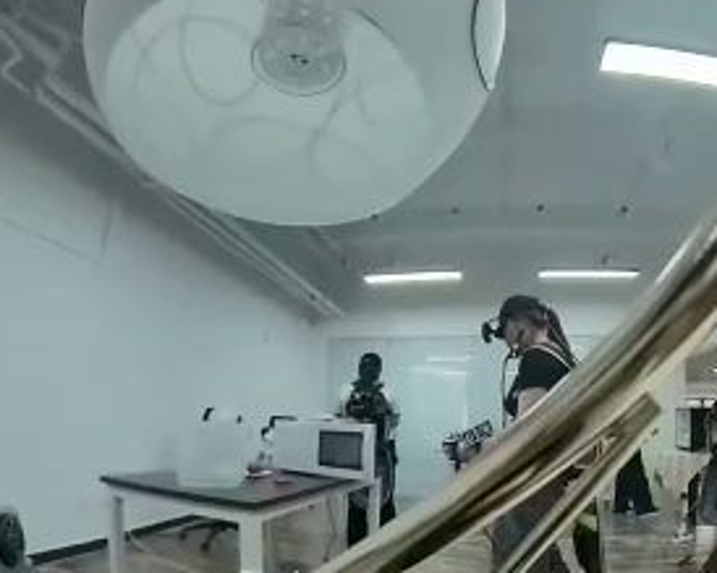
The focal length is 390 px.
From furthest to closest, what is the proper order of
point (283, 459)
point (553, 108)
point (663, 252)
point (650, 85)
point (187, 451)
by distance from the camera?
point (663, 252)
point (553, 108)
point (650, 85)
point (283, 459)
point (187, 451)

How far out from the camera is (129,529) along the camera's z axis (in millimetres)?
2607

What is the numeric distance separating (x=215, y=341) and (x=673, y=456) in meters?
4.708

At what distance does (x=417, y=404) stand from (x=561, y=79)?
13.331 feet

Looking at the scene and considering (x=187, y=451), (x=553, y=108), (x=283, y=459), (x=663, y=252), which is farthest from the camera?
(x=663, y=252)

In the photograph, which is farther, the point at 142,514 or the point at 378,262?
the point at 378,262

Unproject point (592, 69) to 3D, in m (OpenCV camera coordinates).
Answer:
(1.650, -1.725, 2.627)

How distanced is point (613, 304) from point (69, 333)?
234.29 inches

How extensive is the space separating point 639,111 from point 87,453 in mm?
5019

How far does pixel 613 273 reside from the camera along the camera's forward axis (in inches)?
157.56

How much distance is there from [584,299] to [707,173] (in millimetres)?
2307

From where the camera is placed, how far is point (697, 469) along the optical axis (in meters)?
2.571

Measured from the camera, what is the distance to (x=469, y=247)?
5374mm

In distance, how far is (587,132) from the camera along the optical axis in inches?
127.55

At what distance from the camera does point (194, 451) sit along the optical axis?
1.333 meters

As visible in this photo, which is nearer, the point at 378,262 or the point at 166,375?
the point at 166,375

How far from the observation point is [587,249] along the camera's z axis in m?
4.974

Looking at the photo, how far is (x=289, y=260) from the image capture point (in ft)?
16.236

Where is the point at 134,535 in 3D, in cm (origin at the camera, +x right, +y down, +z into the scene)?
(-189.2, 186.0, 263.8)

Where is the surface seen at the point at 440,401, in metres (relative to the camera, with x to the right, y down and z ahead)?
(1.090, 1.521, 5.063)

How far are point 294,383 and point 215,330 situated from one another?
1.606 meters

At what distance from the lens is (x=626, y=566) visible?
1984mm
